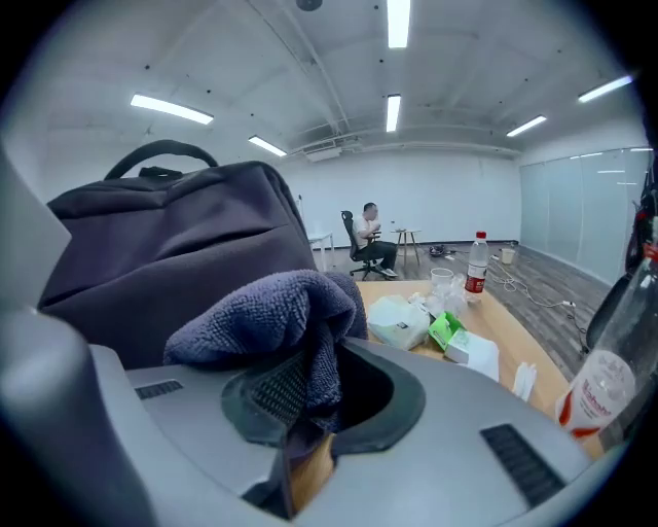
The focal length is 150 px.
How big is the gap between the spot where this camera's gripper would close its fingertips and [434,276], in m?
0.511

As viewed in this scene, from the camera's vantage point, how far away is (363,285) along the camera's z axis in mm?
663

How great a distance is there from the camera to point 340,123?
10.106ft

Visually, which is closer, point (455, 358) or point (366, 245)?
point (455, 358)

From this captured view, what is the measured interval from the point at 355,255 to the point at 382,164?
3.110 m

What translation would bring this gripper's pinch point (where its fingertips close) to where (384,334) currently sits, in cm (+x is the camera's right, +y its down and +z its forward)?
(13.8, 11.3, 21.6)

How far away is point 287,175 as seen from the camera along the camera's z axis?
4.697m

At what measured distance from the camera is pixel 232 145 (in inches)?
115.85

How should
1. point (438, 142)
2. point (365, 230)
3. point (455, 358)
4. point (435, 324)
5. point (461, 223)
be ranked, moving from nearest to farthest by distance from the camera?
point (455, 358) < point (435, 324) < point (365, 230) < point (438, 142) < point (461, 223)

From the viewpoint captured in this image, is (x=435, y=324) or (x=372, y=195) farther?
(x=372, y=195)

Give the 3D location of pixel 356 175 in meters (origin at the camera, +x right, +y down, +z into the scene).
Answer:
(0.854, -2.433, 4.061)

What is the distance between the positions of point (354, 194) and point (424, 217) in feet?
6.792

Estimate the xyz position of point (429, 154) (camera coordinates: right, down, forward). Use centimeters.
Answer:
(277.2, -285.5, 325.3)

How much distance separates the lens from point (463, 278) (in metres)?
0.378

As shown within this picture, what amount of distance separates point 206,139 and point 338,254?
425.7 cm

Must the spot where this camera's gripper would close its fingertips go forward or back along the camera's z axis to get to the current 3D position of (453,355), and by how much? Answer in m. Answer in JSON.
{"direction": "forward", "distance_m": 0.121}

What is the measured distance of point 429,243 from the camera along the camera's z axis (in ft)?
12.825

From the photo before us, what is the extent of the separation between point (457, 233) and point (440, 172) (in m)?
1.727

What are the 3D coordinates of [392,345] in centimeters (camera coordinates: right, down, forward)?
(14.6, 18.7, 30.5)

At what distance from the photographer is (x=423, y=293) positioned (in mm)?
512

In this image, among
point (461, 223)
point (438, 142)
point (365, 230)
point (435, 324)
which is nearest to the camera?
point (435, 324)

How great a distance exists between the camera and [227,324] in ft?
0.218

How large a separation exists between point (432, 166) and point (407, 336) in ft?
15.935

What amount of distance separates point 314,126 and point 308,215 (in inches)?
101.18

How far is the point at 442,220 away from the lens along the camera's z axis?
362.0 cm

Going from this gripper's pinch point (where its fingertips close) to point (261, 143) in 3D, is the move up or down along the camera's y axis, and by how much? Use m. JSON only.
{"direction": "up", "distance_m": 2.458}

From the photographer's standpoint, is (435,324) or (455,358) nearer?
(455,358)
